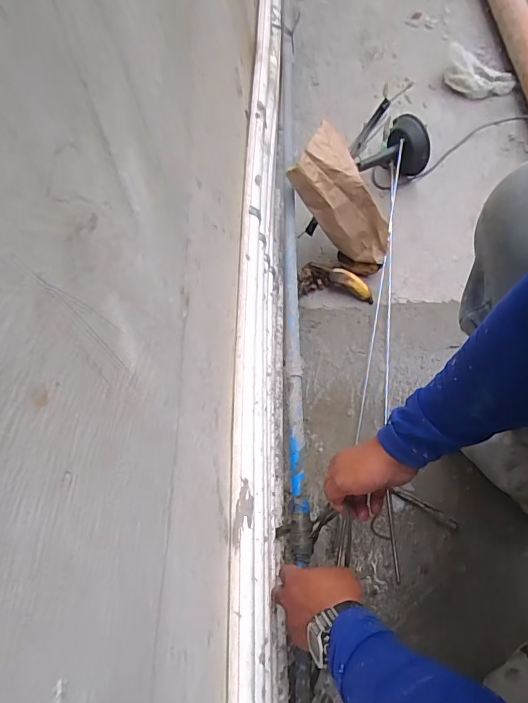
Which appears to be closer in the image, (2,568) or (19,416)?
(2,568)

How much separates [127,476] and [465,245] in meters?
0.98

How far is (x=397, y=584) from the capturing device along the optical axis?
62.6 centimetres

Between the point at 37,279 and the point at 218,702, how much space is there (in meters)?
0.39

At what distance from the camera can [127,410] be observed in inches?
11.50

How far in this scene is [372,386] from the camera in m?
0.84

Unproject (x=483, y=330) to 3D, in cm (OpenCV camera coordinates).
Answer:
(19.6, -1.6, 36.9)

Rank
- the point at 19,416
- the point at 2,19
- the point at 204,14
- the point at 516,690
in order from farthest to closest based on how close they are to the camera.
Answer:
the point at 204,14, the point at 516,690, the point at 2,19, the point at 19,416

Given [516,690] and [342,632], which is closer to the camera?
[342,632]

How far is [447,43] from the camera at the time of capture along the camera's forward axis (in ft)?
4.36

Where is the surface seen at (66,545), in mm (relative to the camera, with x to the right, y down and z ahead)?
(-85, 91, 210)

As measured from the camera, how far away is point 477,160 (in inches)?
45.51

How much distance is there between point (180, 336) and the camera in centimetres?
41.5

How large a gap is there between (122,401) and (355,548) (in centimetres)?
54.5

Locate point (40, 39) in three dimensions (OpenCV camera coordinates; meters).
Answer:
(-0.088, -0.126, 0.250)

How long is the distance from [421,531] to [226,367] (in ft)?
1.40

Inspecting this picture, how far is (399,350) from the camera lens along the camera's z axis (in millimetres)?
872

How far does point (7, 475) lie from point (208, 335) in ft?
1.10

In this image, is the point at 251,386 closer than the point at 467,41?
Yes

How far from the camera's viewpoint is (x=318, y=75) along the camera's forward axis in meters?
1.31

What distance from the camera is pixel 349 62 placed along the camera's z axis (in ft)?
4.42

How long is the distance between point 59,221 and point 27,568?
0.15 m

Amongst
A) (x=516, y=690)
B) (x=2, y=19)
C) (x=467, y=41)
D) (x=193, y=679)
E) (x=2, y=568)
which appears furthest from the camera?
(x=467, y=41)
